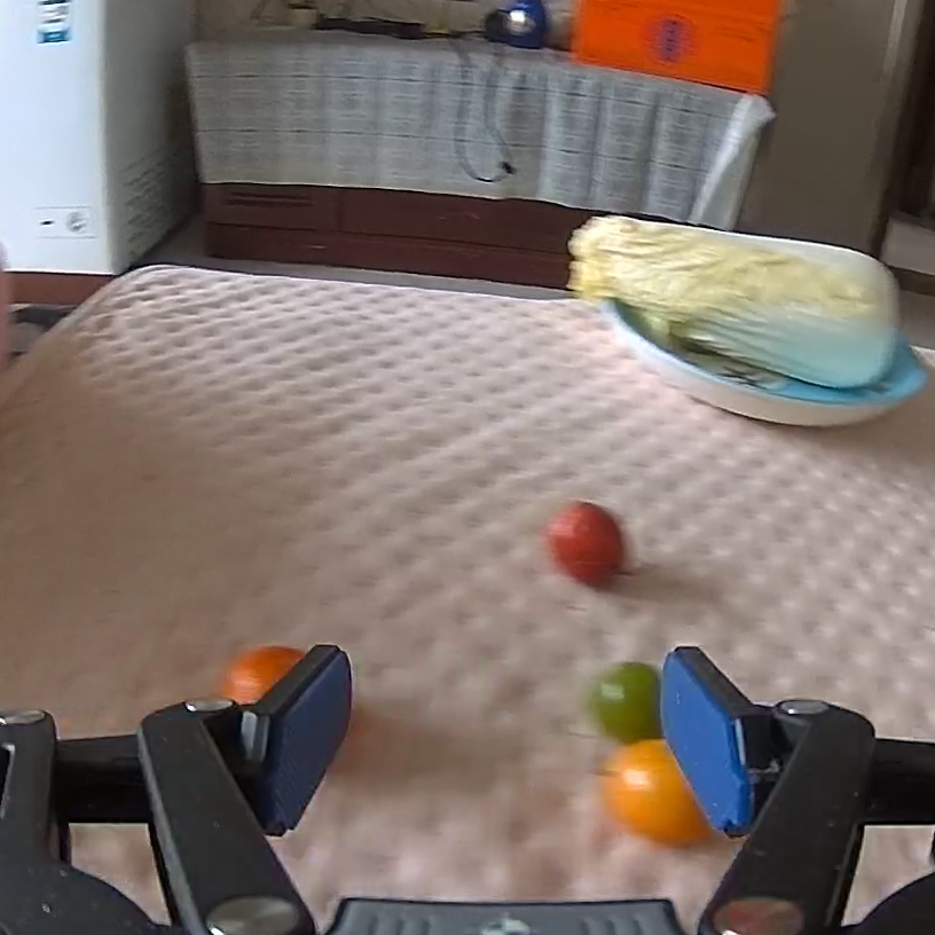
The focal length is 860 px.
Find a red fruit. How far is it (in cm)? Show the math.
Position in the image: (582, 535)
Edge pixels: (557, 513), (617, 573)
Size in pixels = √((617 − 557)² + (573 − 513)²) = 85 px
Real size ≈ 3.3 cm
Depth = focal length × real size ÷ size in pixels = 860 × 3.3 ÷ 85 = 33.4 cm
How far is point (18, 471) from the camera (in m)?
0.348
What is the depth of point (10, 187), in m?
1.525
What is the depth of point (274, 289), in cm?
55.5
